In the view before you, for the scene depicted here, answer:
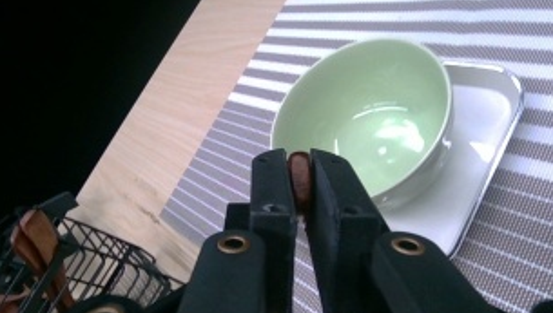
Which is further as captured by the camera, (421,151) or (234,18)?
(234,18)

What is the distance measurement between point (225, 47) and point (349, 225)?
0.47m

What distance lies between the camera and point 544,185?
9.36 inches

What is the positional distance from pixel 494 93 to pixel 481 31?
2.37 inches

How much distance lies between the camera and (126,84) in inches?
45.54

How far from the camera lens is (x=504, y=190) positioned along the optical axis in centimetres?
24.9

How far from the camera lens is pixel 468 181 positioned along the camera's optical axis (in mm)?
260

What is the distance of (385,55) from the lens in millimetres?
273

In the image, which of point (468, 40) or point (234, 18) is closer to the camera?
point (468, 40)

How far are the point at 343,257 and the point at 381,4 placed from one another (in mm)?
357

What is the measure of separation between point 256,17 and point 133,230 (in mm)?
303

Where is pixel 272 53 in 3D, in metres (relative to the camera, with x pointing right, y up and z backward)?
(-0.005, 0.117, -0.444)

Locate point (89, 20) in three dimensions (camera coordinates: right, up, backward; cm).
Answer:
(-51.2, 37.3, -104.6)

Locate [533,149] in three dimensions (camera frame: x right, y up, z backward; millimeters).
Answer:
(158, 5, -249)

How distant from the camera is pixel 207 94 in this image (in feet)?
1.59

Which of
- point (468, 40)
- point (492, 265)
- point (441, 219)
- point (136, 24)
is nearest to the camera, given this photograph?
point (492, 265)

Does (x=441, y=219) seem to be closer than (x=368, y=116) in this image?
Yes

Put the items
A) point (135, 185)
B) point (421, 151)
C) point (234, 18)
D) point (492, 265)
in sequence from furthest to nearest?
point (234, 18) → point (135, 185) → point (421, 151) → point (492, 265)

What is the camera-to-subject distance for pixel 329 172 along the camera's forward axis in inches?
3.59

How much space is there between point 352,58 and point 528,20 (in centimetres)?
12.9

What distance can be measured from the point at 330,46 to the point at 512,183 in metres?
0.21

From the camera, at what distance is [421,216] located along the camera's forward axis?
10.51 inches

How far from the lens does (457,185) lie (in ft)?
0.86
